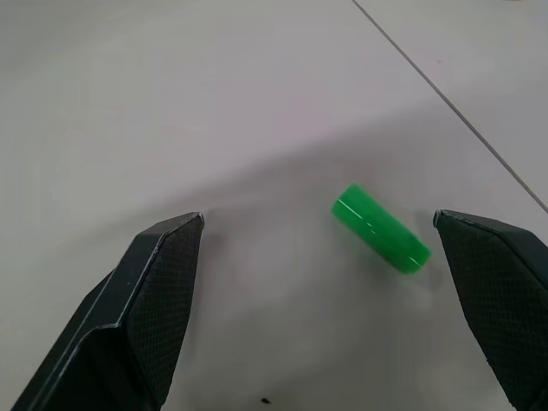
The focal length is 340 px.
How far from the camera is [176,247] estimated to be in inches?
3.11

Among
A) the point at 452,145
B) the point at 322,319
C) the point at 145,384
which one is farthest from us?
the point at 452,145

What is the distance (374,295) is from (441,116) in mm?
88

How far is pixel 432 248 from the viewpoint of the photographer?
0.12 metres

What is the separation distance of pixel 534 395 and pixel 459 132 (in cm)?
10.9

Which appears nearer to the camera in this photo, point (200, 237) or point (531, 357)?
point (531, 357)

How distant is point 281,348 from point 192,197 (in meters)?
0.06

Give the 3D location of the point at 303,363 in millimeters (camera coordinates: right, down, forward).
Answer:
(8, 45, 96)

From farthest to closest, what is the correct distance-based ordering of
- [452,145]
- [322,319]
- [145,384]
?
[452,145] → [322,319] → [145,384]

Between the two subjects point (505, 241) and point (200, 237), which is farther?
point (200, 237)

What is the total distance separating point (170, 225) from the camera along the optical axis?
0.09 metres

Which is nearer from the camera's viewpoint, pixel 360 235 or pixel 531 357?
pixel 531 357

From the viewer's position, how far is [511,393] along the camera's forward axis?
0.07 metres

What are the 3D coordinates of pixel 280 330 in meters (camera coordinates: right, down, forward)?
(0.002, 0.036, 0.100)

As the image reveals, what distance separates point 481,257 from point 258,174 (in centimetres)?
7.5

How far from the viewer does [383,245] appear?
0.11m

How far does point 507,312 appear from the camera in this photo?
6.9 cm

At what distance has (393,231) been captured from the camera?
111 mm

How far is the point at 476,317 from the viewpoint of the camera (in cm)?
8.1

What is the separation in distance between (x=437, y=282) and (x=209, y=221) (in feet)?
0.25

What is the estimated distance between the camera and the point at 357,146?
0.441 feet

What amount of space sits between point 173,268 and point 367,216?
6.6cm

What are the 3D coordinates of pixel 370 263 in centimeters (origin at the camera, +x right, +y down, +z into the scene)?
(3.1, 1.9, 11.1)
